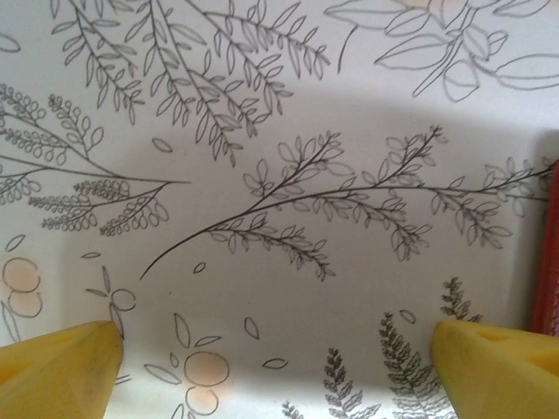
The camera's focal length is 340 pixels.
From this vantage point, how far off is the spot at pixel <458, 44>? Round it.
8 centimetres

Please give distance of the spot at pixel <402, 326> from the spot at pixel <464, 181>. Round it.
4 centimetres

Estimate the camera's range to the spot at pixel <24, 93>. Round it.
9 centimetres

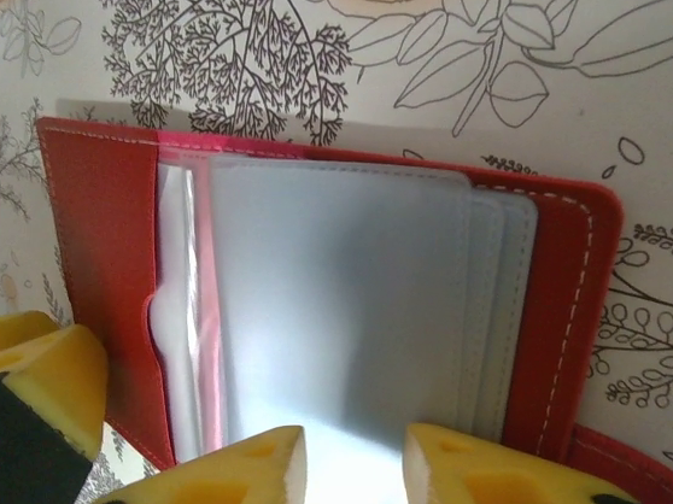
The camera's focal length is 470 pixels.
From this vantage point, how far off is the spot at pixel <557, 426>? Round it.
8 centimetres

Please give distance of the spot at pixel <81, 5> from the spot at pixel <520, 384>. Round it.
15 centimetres

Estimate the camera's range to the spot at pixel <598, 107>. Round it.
7 centimetres

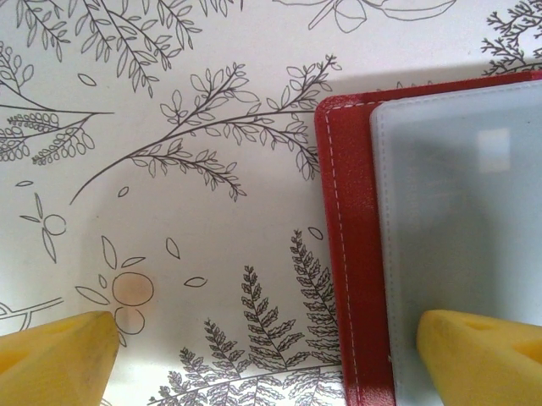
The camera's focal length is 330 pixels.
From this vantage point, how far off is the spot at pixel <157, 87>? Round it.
9 centimetres

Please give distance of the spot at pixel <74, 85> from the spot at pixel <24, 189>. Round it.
3 centimetres

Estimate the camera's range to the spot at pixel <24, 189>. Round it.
10 centimetres

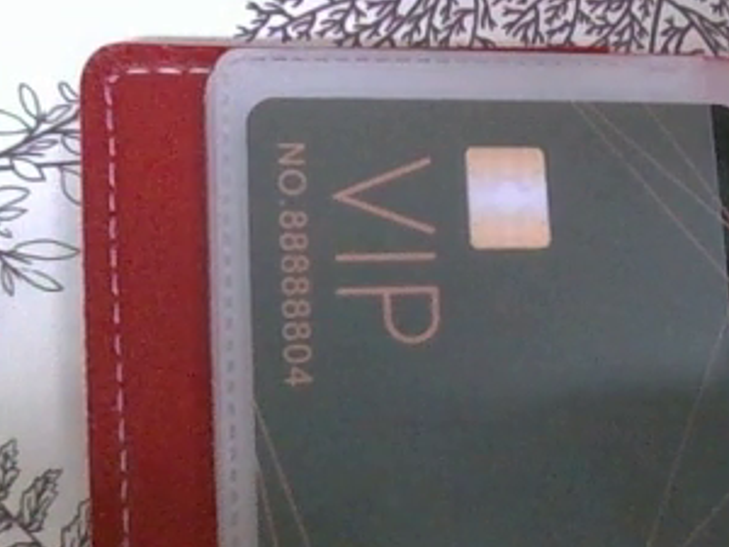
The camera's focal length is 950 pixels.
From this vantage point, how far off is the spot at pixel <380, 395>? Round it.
9 centimetres

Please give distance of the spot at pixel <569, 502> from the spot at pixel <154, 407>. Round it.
4 centimetres

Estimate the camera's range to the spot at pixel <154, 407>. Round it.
10 centimetres

